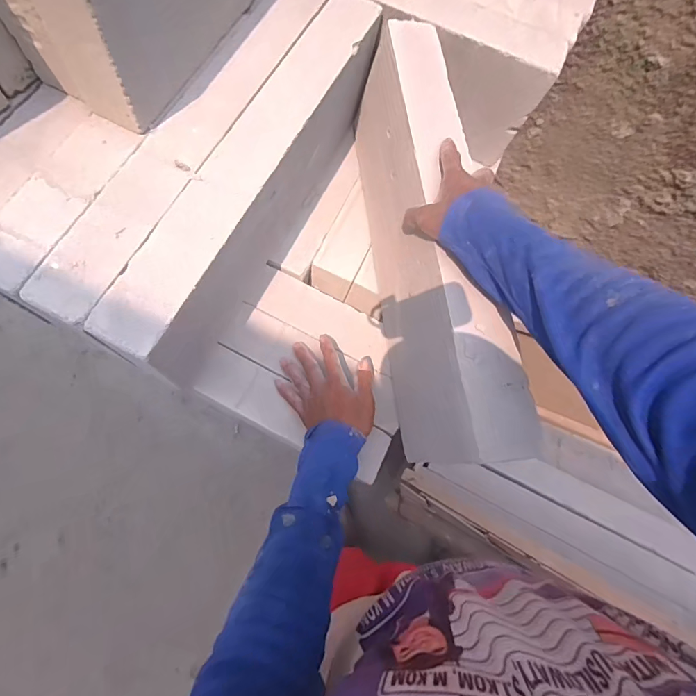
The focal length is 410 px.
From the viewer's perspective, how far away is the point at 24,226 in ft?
1.269

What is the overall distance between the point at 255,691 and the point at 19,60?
651mm

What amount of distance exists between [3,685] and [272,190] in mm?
1272

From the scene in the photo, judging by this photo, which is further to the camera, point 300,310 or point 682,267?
point 682,267

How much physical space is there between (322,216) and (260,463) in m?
0.913

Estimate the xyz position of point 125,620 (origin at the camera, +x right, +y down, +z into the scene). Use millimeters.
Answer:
(-613, 736, 1116)

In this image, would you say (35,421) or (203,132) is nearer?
(203,132)

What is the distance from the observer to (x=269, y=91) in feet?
1.587

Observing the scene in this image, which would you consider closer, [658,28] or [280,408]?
[280,408]

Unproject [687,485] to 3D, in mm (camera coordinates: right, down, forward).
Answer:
(213, 85, 284)

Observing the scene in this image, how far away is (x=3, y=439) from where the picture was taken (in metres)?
1.151

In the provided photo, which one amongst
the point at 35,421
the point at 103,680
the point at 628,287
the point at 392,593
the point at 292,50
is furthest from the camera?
the point at 35,421

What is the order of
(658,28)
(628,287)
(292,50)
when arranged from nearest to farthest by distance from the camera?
(628,287), (292,50), (658,28)

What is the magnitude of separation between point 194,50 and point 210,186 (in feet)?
0.568

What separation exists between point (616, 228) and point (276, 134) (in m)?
1.002

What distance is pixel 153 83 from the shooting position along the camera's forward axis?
409mm

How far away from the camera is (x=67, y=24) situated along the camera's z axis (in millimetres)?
328

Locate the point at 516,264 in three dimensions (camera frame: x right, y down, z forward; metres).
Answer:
(0.150, -0.078, 0.375)

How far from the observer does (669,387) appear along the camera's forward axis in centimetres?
29.0

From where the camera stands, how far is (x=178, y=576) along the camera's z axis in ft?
4.068

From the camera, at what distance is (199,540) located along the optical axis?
127.2 centimetres

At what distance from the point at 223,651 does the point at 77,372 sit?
117.9 centimetres

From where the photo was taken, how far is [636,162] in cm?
89.9
